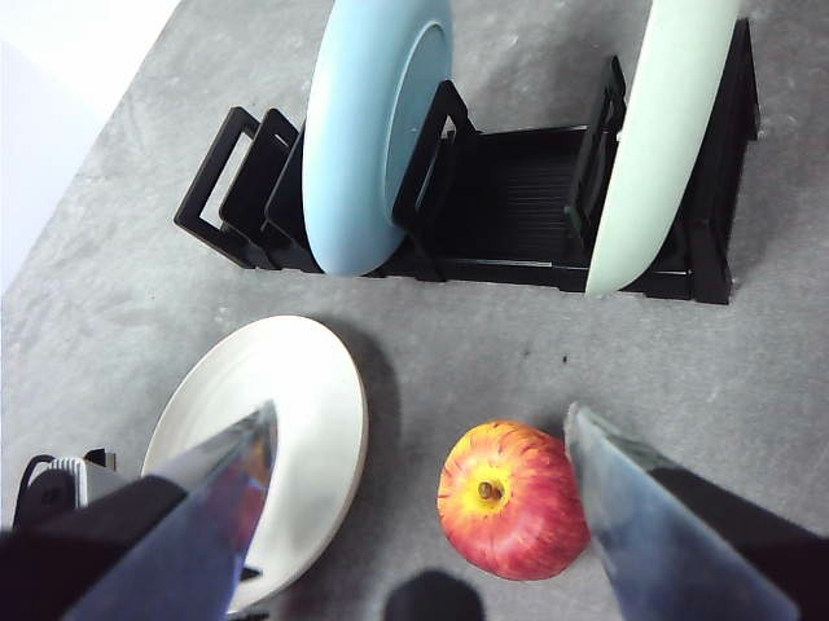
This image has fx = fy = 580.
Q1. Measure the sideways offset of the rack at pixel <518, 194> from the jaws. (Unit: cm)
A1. right: 6.6cm

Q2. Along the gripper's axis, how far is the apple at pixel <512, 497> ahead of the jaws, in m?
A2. roughly 0.092m

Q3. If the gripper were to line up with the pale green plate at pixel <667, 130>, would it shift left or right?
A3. right

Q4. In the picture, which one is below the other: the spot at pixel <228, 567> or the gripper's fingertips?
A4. the spot at pixel <228, 567>

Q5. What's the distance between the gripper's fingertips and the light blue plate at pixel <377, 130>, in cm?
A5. roughly 19.2cm

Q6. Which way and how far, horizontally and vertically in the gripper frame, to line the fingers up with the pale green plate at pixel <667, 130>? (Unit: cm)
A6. right: 8.0cm; up: 5.8cm

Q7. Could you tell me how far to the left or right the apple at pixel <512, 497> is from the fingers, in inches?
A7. right: 1.5in

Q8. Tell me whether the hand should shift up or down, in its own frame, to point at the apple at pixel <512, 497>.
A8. down

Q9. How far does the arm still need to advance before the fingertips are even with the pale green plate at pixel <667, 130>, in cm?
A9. roughly 8.6cm

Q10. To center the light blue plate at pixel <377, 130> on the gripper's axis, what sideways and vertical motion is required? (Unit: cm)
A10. left: 2.3cm; up: 5.1cm

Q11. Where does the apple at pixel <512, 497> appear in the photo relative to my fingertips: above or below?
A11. below

